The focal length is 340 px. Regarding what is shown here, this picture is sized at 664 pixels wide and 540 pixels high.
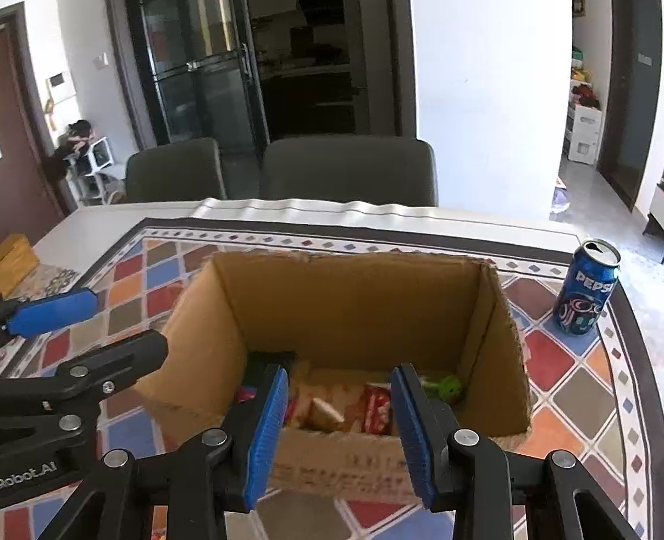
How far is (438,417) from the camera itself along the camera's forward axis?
0.275 feet

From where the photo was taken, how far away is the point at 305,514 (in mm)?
231

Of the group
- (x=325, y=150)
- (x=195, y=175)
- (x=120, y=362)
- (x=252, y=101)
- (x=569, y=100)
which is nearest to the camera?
(x=120, y=362)

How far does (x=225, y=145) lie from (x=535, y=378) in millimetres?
1787

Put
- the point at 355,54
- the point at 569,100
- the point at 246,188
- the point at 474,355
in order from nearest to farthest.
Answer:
the point at 474,355, the point at 355,54, the point at 246,188, the point at 569,100

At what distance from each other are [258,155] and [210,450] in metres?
1.703

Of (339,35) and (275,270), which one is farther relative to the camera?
(339,35)

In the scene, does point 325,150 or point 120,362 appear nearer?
point 120,362

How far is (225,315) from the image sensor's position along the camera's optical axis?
11.91 inches

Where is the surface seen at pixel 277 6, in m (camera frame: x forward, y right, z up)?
(2.653, -0.564, 2.691)

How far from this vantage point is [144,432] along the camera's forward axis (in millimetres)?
302

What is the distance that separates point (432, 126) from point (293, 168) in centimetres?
76.4

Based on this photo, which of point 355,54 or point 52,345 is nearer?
point 52,345

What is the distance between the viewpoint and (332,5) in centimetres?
257.4

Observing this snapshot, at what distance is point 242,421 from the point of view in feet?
0.278

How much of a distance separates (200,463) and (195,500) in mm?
12

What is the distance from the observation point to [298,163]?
0.681 m

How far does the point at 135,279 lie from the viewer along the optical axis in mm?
532

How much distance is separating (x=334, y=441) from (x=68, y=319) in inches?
6.16

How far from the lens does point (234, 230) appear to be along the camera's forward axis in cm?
61.6

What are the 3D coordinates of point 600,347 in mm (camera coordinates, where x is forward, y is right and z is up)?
(311, 329, -92)

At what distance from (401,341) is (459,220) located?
34.3 centimetres

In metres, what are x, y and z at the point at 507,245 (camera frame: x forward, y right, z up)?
(0.492, 0.281, 0.041)
